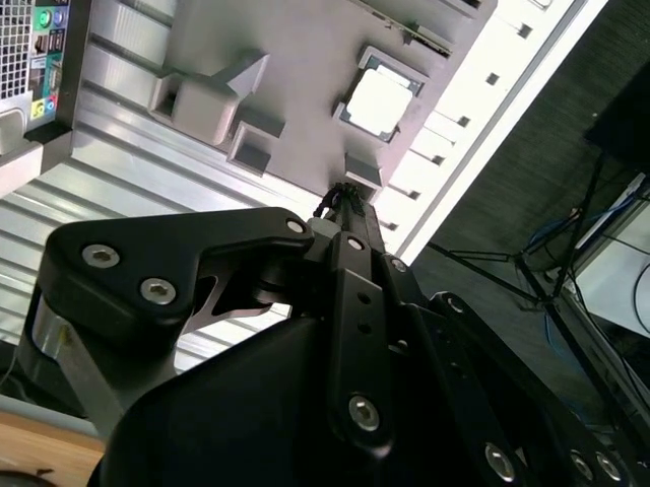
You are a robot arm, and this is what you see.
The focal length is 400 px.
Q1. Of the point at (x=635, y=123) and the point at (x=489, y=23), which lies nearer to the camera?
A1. Depth-wise, of the point at (x=635, y=123) and the point at (x=489, y=23), the nearer is the point at (x=489, y=23).

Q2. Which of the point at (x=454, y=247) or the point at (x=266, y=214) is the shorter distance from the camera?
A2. Between the point at (x=454, y=247) and the point at (x=266, y=214), the one that comes first in depth is the point at (x=266, y=214).

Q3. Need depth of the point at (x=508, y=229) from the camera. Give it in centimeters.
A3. In this image, the depth of the point at (x=508, y=229) is roughly 136.7 cm.

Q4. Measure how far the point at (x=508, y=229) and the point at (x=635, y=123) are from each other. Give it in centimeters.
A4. As the crow flies, the point at (x=508, y=229) to the point at (x=635, y=123) is 45.7 cm.

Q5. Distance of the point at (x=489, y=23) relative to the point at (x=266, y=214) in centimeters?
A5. From the point at (x=266, y=214) to the point at (x=489, y=23) it is 29.0 cm.

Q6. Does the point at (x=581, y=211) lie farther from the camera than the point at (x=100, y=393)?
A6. Yes.

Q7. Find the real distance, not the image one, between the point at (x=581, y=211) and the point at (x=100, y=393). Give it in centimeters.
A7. Between the point at (x=581, y=211) and the point at (x=100, y=393), the distance is 134.8 cm.

